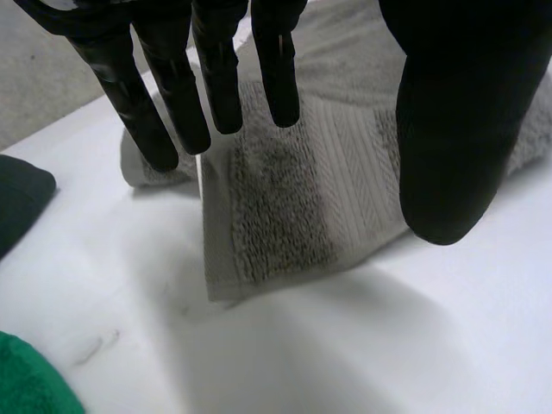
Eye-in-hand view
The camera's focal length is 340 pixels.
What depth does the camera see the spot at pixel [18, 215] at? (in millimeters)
It's about 292 mm away.
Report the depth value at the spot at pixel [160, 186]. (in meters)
Approximately 0.278 m.
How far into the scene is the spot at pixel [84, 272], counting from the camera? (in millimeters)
That's 229 mm.
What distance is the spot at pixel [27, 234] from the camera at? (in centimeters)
Its depth is about 28.9 cm.
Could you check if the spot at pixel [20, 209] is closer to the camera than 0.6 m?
Yes.
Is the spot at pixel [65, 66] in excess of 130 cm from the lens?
No.
